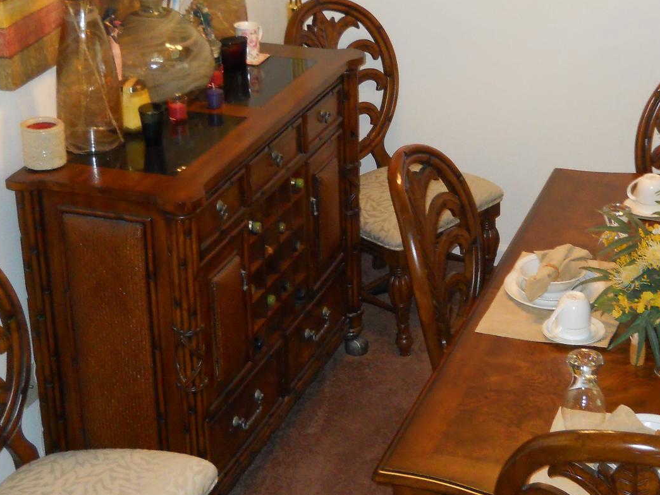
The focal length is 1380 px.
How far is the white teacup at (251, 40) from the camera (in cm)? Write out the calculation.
Opposite edges: (245, 20), (255, 65)
Real size ~ 14.1 cm
Apparent size = sqrt((255 - 245)**2 + (65 - 20)**2) = 46 px
Distance from the camera = focal length * real size / apparent size = 1380 * 14.1 / 46 = 423.0 cm
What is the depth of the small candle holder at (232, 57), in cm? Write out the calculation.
Opposite edges: (231, 35), (232, 76)
Real size ~ 12.4 cm
Apparent size = sqrt((232 - 231)**2 + (76 - 35)**2) = 41 px
Distance from the camera = focal length * real size / apparent size = 1380 * 12.4 / 41 = 417.4 cm
